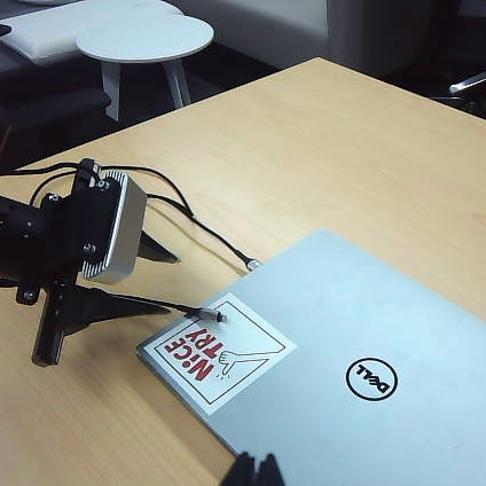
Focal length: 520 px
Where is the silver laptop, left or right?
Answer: Right.
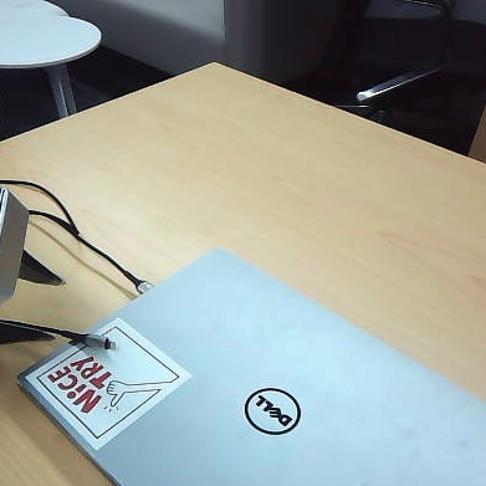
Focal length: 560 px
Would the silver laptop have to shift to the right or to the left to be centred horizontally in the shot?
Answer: Left.
